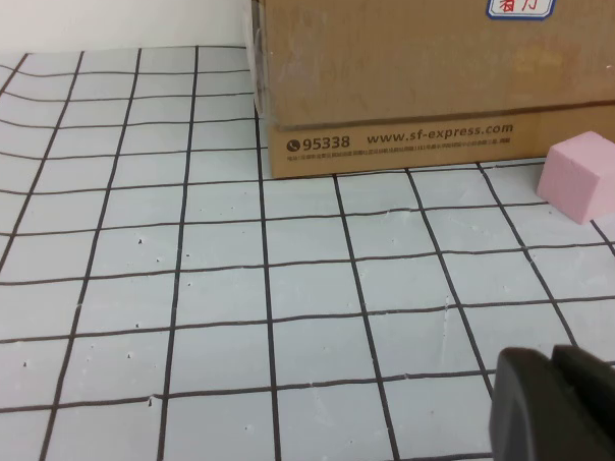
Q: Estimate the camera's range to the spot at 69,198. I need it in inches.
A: 15.6 inches.
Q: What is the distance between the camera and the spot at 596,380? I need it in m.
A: 0.096 meters.
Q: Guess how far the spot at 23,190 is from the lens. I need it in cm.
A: 40.3 centimeters.
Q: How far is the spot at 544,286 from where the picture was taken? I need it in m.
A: 0.329 meters.
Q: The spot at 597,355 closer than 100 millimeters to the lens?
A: No.
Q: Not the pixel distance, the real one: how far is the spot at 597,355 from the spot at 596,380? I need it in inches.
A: 8.7 inches.
